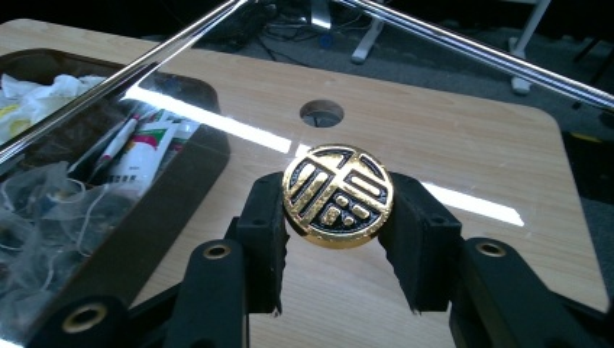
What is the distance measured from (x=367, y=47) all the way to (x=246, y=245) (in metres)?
1.796

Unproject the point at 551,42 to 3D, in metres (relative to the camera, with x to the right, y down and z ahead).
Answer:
(1.410, -0.755, 1.801)

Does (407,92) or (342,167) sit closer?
(342,167)

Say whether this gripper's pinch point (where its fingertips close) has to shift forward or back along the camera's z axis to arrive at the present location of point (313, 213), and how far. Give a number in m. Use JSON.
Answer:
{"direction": "back", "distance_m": 0.022}

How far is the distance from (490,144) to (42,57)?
47.6 centimetres

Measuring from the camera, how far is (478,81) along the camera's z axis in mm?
1536

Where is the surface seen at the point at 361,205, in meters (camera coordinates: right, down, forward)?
(0.016, 0.009, 0.090)

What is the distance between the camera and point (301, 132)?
1.108 feet

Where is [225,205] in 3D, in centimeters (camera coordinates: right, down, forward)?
(-7.1, 2.8, 27.7)

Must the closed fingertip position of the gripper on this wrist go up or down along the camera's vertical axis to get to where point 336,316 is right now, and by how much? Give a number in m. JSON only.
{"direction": "down", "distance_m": 0.092}

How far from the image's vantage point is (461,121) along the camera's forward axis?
1.140 ft

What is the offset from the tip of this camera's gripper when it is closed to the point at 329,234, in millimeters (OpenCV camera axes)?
(-2, 10, -25)

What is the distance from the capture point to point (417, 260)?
2.89 inches

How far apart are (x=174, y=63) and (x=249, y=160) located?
0.218 metres

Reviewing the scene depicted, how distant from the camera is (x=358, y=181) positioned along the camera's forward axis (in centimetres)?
9.4

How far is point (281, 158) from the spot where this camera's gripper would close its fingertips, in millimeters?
204

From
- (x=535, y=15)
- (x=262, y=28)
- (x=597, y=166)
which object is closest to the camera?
(x=597, y=166)

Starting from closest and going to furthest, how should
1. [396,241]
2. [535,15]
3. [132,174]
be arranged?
[396,241]
[132,174]
[535,15]

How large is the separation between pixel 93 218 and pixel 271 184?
171 mm

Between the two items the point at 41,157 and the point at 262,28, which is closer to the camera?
the point at 41,157

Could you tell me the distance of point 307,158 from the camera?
102mm

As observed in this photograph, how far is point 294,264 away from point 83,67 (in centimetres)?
29.8

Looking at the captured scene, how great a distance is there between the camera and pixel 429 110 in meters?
0.360

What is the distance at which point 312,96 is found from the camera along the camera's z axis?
37.9 cm

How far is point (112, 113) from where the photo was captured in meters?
0.313

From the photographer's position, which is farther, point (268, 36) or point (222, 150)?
point (268, 36)

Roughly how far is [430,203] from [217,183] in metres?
0.242
